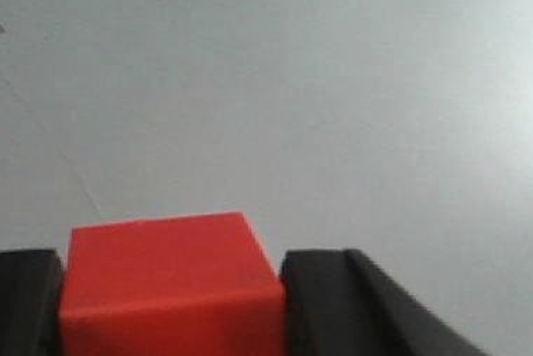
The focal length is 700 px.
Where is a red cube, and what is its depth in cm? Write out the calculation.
Position in the image: (172, 338)
Endpoints: (62, 352), (284, 340)
Apparent size = √((284 - 62)² + (352 - 340)²) = 222 px
Actual size ≈ 3.5 cm
Distance from the camera = focal length · actual size / apparent size = 700 · 3.5 / 222 = 11.0 cm
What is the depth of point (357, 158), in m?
1.498
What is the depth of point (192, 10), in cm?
170.4
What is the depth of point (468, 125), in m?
1.646
